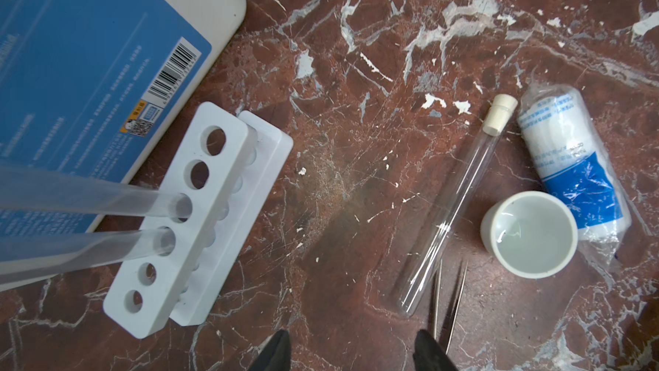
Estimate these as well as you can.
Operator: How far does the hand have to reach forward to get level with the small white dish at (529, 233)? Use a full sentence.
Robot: The small white dish at (529, 233) lies ahead of the gripper tips, along the gripper axis, by 67 millimeters.
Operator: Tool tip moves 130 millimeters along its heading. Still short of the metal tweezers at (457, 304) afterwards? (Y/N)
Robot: N.
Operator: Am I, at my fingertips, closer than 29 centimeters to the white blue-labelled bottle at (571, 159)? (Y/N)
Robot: Y.
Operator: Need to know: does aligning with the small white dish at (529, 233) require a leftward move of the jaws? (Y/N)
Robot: N.
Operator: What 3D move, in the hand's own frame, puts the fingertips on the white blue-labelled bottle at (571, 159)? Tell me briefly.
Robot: Move 129 millimeters right, 44 millimeters up and 77 millimeters forward.
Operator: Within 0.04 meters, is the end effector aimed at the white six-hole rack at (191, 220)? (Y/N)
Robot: N.
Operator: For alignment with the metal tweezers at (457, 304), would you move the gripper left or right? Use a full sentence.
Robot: Relative to my fingers, the metal tweezers at (457, 304) is on my right.
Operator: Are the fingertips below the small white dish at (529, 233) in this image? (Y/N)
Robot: Y.
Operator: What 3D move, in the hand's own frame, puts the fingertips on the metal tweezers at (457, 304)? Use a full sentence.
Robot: It's 76 millimeters right, 52 millimeters down and 66 millimeters forward in the gripper's frame.
